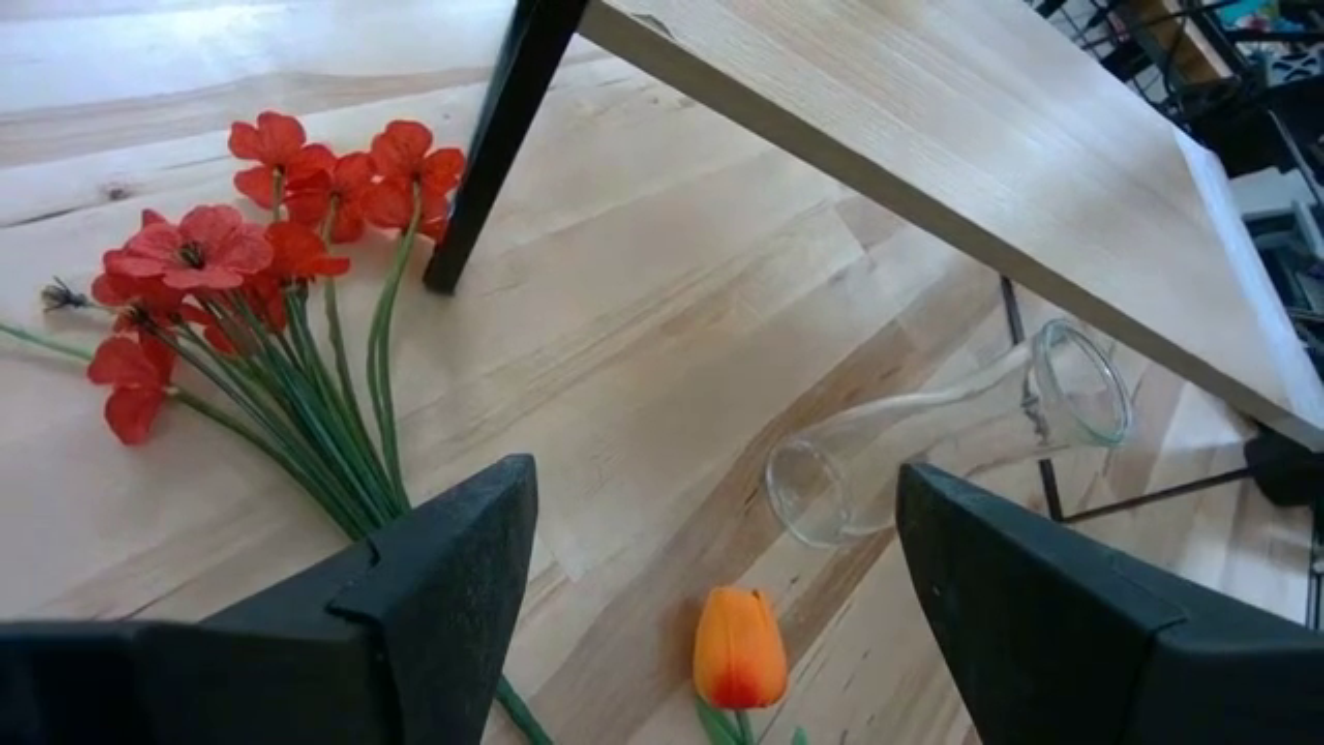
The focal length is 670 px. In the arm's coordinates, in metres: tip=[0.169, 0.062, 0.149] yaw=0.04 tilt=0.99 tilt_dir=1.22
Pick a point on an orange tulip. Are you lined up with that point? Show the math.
Orange tulip: pixel (741, 646)
Going straight down, the gripper lands at: (464, 641)
Error right in the image ≈ 0.094 m
Error up in the image ≈ 0.001 m
Image right, in the arm's axes = (cos(yaw), sin(yaw)) = (cos(0.04), sin(0.04)) = (0.999, 0.040)
Image up, in the arm's axes = (-sin(yaw), cos(yaw)) = (-0.040, 0.999)
Move = error right * image right + error up * image up = 0.094 * (0.999, 0.040) + 0.001 * (-0.040, 0.999) = (0.094, 0.005) m
Target = tip + move = (0.169, 0.062) + (0.094, 0.005) = (0.263, 0.067) m
Distance to move = sqrt(0.094^2 + 0.005^2) = 0.094 m
Lined up (within 0.02 m)? 0.094 >= 0.02, so no
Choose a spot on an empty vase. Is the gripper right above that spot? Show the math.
Empty vase: pixel (944, 431)
Going straight down, the gripper lands at: (464, 641)
Error right in the image ≈ 0.186 m
Error up in the image ≈ 0.095 m
Image right, in the arm's axes = (cos(yaw), sin(yaw)) = (cos(0.04), sin(0.04)) = (0.999, 0.040)
Image up, in the arm's axes = (-sin(yaw), cos(yaw)) = (-0.040, 0.999)
Move = error right * image right + error up * image up = 0.186 * (0.999, 0.040) + 0.095 * (-0.040, 0.999) = (0.182, 0.102) m
Target = tip + move = (0.169, 0.062) + (0.182, 0.102) = (0.351, 0.164) m
Distance to move = sqrt(0.182^2 + 0.102^2) = 0.209 m
Lined up (within 0.02 m)? 0.209 >= 0.02, so no
